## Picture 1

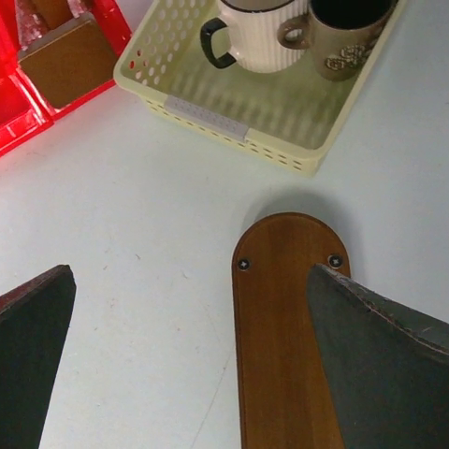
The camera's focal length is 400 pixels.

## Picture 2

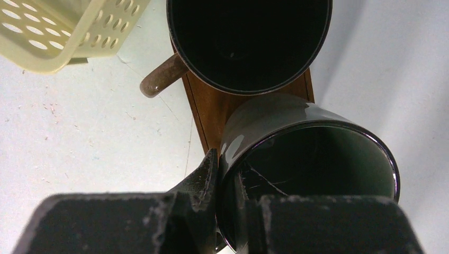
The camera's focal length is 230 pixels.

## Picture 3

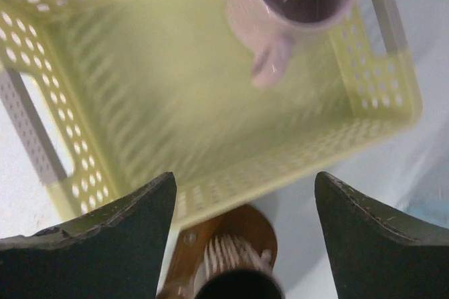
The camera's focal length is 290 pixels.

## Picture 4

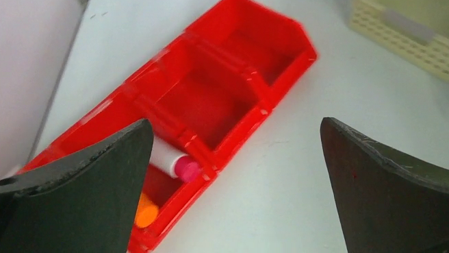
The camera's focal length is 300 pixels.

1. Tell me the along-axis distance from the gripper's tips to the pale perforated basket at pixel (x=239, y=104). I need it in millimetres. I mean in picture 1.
Around 287mm to go.
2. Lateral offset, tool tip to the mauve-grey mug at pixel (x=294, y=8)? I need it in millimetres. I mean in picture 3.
Roughly 50mm right.
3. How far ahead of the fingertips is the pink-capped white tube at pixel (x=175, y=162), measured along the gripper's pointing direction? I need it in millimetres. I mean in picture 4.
Roughly 81mm ahead of the tips.
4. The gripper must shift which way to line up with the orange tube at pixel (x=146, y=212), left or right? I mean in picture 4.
Left, I think.
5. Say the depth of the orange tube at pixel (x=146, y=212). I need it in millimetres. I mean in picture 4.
324mm from the camera.
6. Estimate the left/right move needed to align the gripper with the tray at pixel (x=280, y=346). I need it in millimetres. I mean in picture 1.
Just about 78mm right.
